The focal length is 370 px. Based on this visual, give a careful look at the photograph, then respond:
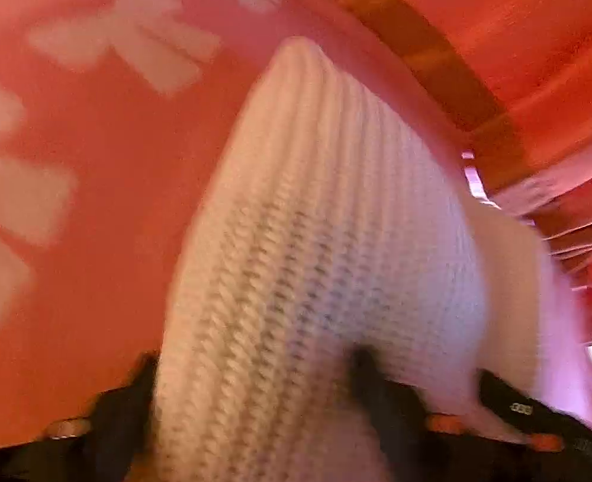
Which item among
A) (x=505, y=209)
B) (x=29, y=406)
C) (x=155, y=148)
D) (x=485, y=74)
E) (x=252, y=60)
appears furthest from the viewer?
(x=505, y=209)

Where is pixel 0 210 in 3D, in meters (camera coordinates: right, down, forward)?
(-0.108, -0.013, 0.103)

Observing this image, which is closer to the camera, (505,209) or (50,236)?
(50,236)

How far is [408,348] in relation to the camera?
13.2 centimetres

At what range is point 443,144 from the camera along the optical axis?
0.393m

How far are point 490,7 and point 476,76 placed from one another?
0.301ft

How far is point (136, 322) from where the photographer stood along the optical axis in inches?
4.86

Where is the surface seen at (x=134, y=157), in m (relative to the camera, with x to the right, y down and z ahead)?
(-0.071, -0.038, 0.149)

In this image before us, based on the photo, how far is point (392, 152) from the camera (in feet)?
0.529

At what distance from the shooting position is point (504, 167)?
1.242ft

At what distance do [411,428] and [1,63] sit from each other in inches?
8.52

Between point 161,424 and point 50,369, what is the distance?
0.147ft

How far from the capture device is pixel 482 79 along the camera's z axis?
0.348 meters

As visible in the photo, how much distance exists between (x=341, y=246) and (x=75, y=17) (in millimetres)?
196

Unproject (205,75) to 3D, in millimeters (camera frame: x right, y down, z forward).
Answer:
(-52, -100, 200)

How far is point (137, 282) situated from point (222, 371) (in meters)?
0.054

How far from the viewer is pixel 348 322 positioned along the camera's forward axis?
119mm

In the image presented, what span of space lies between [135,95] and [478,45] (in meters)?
0.340

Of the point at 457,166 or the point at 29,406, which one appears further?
the point at 457,166

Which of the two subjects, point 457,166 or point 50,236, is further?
point 457,166

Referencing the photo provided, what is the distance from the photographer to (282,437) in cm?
9.8

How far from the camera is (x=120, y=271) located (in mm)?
127

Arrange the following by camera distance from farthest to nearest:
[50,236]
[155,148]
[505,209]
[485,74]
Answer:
[505,209] → [485,74] → [155,148] → [50,236]
